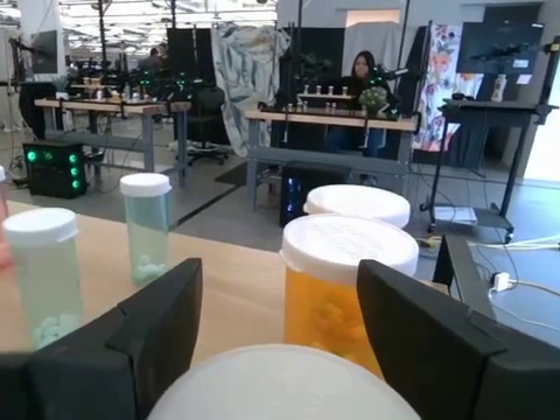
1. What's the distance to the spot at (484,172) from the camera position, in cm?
approximately 449.8 cm
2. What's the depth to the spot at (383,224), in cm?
approximately 14.4 cm
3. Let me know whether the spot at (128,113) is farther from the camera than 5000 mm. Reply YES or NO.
NO
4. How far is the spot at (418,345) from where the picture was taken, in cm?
approximately 7.9 cm
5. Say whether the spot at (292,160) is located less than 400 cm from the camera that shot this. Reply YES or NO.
YES
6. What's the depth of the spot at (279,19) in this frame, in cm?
approximately 457.7 cm
